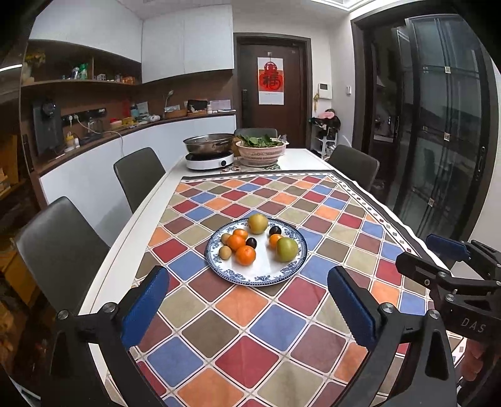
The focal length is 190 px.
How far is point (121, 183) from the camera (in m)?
0.743
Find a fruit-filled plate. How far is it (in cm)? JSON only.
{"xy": [266, 275], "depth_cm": 34.8}
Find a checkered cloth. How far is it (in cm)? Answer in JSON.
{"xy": [282, 338], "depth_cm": 24.4}
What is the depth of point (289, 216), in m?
0.537
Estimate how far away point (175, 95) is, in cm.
184.7
